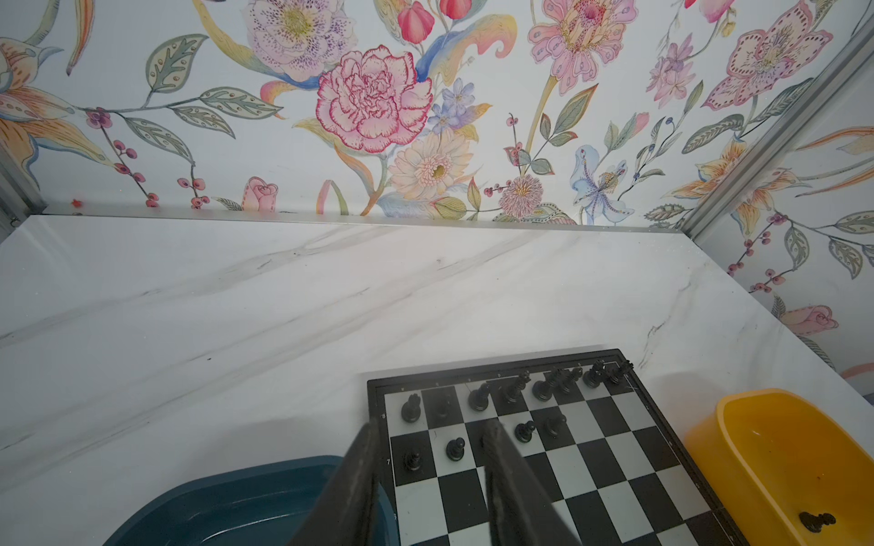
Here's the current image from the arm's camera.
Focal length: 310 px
Q: In the approach direction, what's the distance between the fingertips and the dark teal tray seen at (x=247, y=507)? In inches, please. Answer in JSON.
A: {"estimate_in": 2.6}
Q: Am I to the right of the dark teal tray seen at (x=247, y=507), meaning I should slide left? Answer in JSON.
A: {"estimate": true}
Q: To point the jaws dead-on at the chessboard seen at (x=620, y=478), how much should they move horizontally and vertically in the gripper frame? In inches, please. Answer in JSON. Count right and down as positive.
A: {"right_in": 7.0, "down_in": 8.1}
